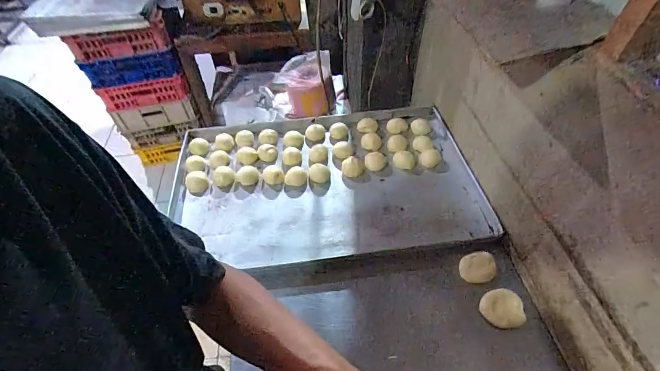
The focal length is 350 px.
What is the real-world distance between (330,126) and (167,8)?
4.136 feet

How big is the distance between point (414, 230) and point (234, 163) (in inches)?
19.40

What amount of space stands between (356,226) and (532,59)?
1.495ft

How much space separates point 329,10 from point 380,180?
122.6 centimetres

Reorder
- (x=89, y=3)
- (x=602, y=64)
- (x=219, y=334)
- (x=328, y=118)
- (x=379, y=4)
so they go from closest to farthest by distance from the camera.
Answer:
(x=219, y=334), (x=602, y=64), (x=379, y=4), (x=328, y=118), (x=89, y=3)

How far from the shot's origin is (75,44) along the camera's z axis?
158.1 cm

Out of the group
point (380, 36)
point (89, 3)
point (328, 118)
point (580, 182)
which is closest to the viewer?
point (580, 182)

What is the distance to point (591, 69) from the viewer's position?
1.622 feet

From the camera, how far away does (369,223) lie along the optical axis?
783 millimetres

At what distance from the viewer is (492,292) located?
0.670m

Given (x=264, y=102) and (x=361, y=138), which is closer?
(x=361, y=138)

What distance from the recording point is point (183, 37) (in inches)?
66.93

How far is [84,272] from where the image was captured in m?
0.215

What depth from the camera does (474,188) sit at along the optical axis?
834 mm

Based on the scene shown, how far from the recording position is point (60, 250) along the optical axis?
0.199 metres

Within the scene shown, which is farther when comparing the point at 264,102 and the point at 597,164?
the point at 264,102

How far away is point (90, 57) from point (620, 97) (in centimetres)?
196.0

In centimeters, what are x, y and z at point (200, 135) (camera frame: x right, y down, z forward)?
(-35.5, -13.7, 95.8)

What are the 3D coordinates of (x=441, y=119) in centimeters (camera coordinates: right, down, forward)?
(31.5, -18.7, 99.1)

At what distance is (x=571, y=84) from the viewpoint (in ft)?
1.741

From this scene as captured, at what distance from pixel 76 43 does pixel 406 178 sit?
162.9 centimetres

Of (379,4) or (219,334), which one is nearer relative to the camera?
(219,334)

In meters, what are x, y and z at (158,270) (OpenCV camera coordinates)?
(-0.144, 0.071, 0.293)
